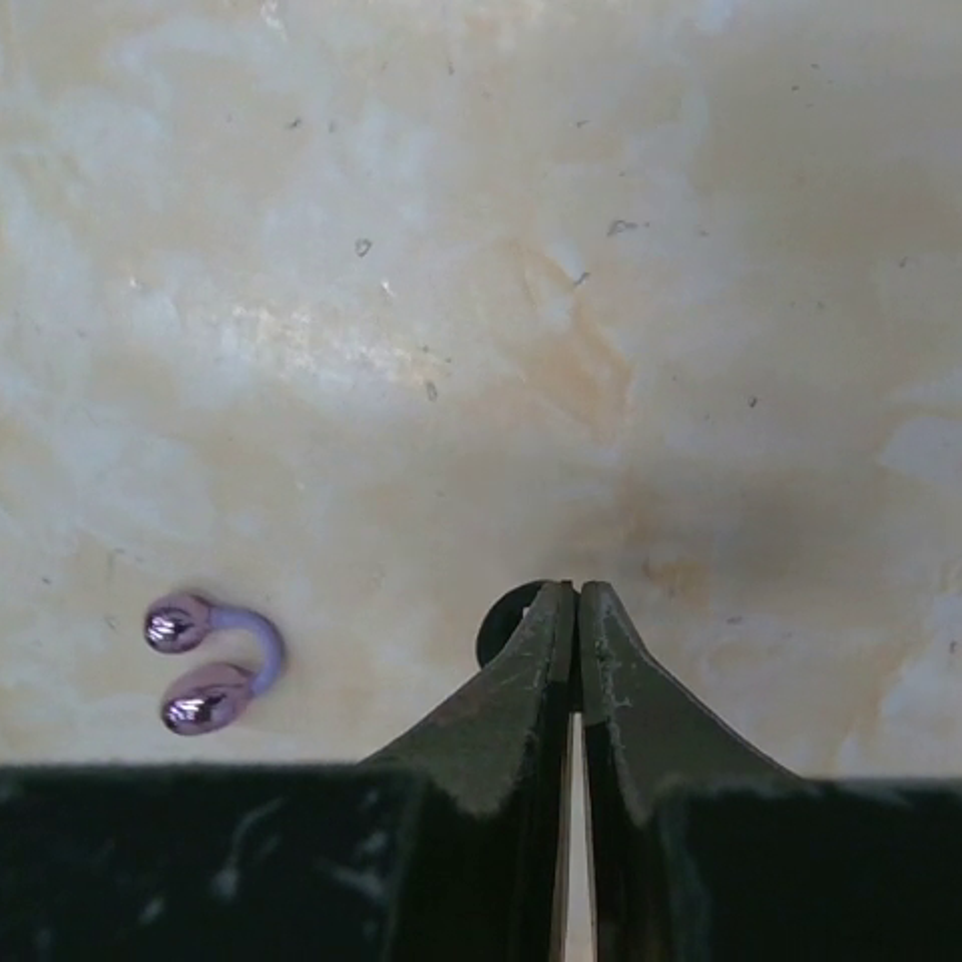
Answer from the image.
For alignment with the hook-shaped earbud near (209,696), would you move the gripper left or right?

left

